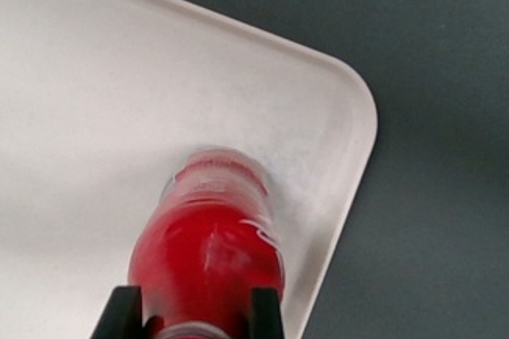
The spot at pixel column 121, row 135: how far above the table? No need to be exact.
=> 0 centimeters
